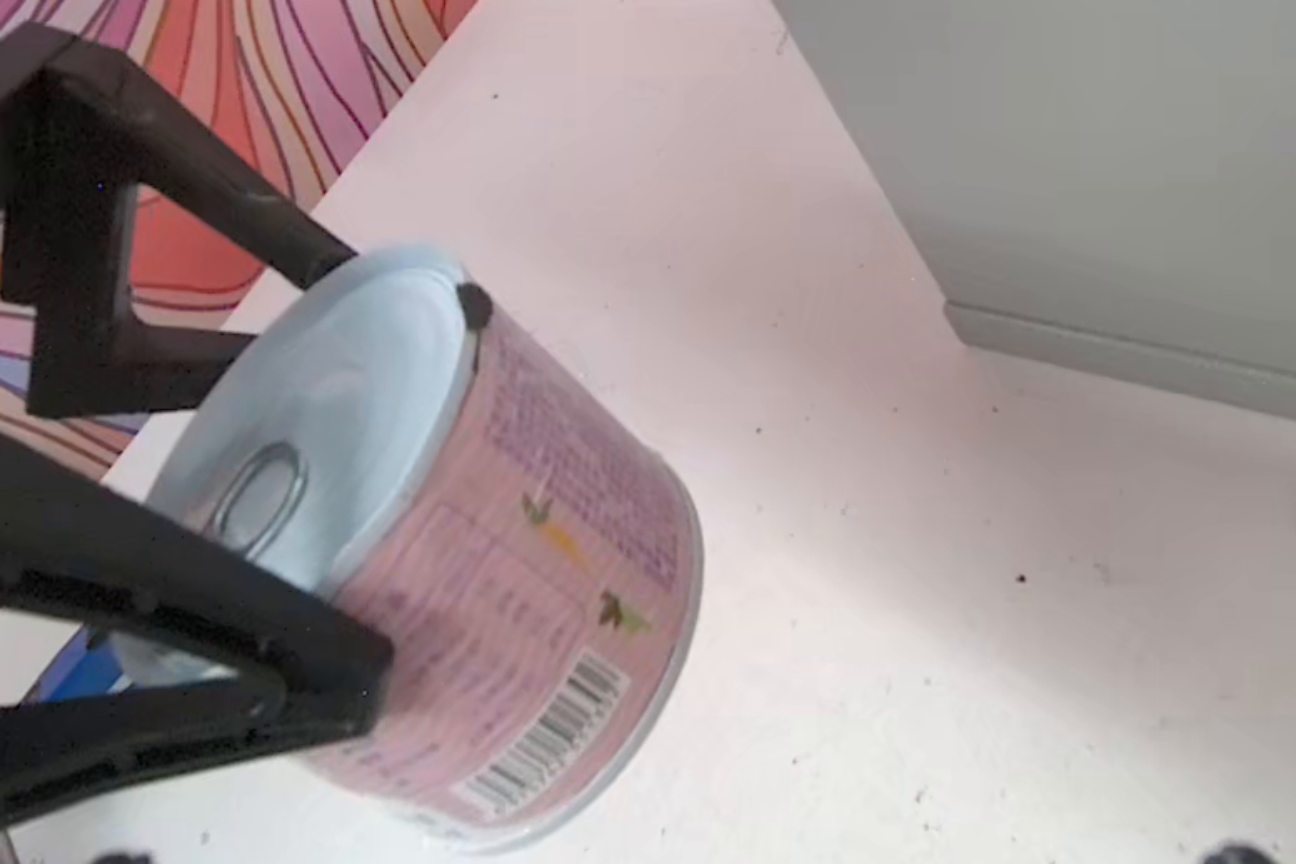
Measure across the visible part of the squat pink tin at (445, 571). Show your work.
Actual size ≈ 9.1 cm
Edges: (234, 371), (633, 750)
Size in pixels = √((633 − 234)² + (750 − 371)²) = 550 px
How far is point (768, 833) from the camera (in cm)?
33.1
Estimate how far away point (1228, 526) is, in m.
0.31
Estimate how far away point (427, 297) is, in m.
0.18
